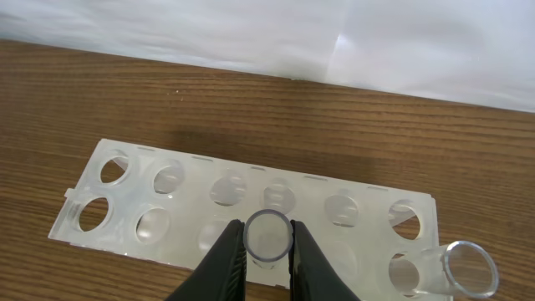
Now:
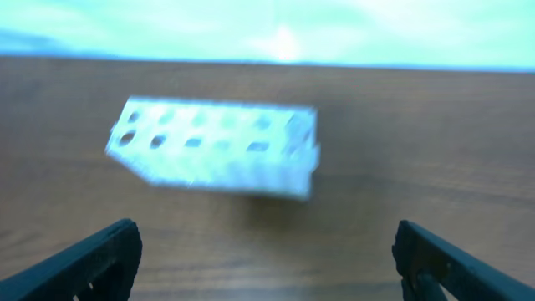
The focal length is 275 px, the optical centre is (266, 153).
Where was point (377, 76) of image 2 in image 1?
[461, 115]
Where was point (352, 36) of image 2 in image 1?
[445, 58]
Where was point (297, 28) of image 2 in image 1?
[369, 39]
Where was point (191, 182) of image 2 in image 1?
hidden
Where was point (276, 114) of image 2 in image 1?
[369, 194]
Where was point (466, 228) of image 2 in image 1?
out of view
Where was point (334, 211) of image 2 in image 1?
out of view
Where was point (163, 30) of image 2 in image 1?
[169, 20]
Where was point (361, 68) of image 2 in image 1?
[438, 101]
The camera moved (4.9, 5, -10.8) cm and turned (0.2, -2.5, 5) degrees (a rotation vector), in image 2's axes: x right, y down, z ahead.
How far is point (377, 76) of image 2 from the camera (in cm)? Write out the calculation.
In image 1: (461, 115)
Lens distortion: small
Without the rotation = (461, 115) rotated by (-0.2, 2.5, -5) degrees = (475, 97)
Shift in x = 475 - 377 = 98 px
Pixels from centre = 475 - 266 = 209 px
Depth = (focal length · move right - pixels from centre · move ahead) / shift = (275 · 4.9 - 209 · (-10.8)) / 98 = (1347.5 - (-2257.2)) / 98 = 3604.7 / 98 = 36.8 cm
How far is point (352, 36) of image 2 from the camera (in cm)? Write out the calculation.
In image 1: (445, 58)
Lens distortion: small
Without the rotation = (445, 58) rotated by (-0.2, 2.5, -5) degrees = (453, 40)
Shift in x = 453 - 352 = 101 px
Pixels from centre = 453 - 266 = 187 px
Depth = (focal length · move right - pixels from centre · move ahead) / shift = (275 · 4.9 - 187 · (-10.8)) / 101 = (1347.5 - (-2019.6)) / 101 = 3367.1 / 101 = 33.3 cm
